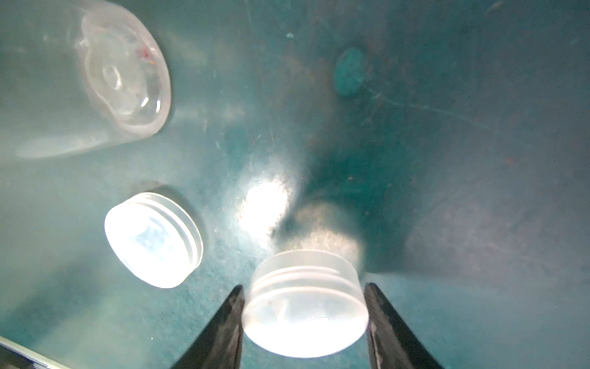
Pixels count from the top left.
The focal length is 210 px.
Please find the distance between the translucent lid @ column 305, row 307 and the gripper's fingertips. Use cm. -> 2.0 centimetres.
